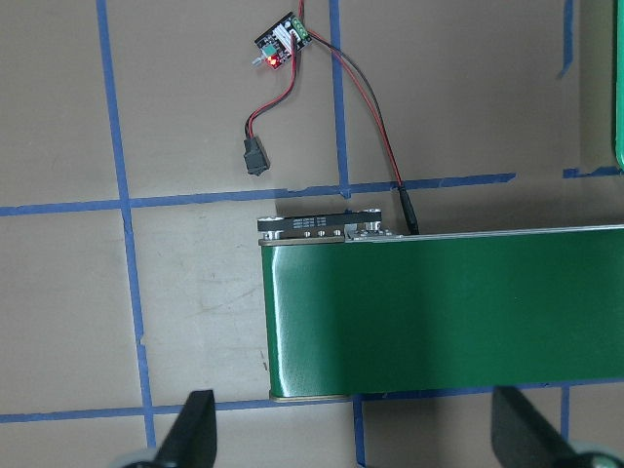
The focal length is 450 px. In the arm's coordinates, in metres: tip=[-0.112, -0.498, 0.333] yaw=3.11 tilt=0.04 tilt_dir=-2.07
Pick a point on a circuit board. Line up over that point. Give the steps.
Circuit board: at (274, 44)
Spot straight below the gripper: (325, 273)
Error right in the picture ≈ -0.047 m
Error up in the picture ≈ 0.231 m
Picture right, in the arm's axes = (cos(yaw), sin(yaw)) = (cos(3.11), sin(3.11)) = (-1.000, 0.032)
Picture up, in the arm's axes = (-sin(yaw), cos(yaw)) = (-0.032, -1.000)
Move = error right * picture right + error up * picture up = -0.047 * (-1.000, 0.032) + 0.231 * (-0.032, -1.000) = (0.040, -0.233) m
Goal = tip + move = (-0.112, -0.498) + (0.040, -0.233) = (-0.072, -0.731) m
Length of the move = sqrt(0.040^2 + (-0.233)^2) = 0.236 m
Lined up to begin with (within 0.02 m)? 0.236 >= 0.02, so no
